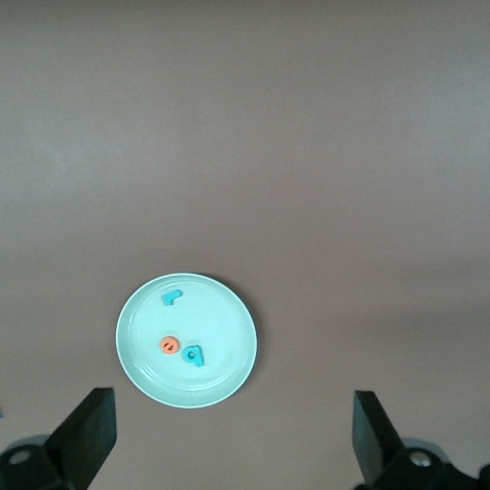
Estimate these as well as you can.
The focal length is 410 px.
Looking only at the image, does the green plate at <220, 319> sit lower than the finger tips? no
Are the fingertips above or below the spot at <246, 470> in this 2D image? above
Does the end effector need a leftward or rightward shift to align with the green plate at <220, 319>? left
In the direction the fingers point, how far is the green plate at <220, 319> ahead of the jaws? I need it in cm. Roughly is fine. ~41 cm
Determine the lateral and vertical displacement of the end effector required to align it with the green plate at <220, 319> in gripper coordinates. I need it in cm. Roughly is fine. left: 5 cm; down: 8 cm
